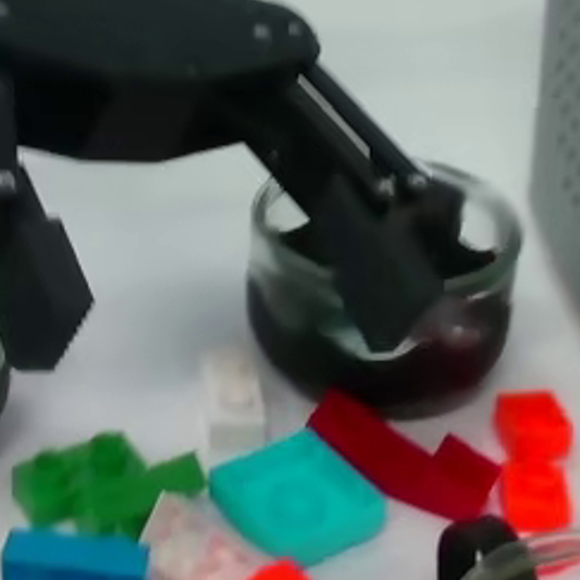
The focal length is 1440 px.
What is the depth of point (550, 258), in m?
0.470
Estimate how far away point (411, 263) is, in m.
0.321
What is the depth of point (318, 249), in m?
0.423
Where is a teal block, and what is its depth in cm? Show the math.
Position in the image: (294, 497)
Opposite edges: (251, 454), (345, 548)
Apparent span = sqrt((345 - 251)^2 + (548 - 454)^2) = 133 px
True span ≈ 3.3 cm
Depth = focal length * true span / apparent span = 1440 * 3.3 / 133 = 35.7 cm
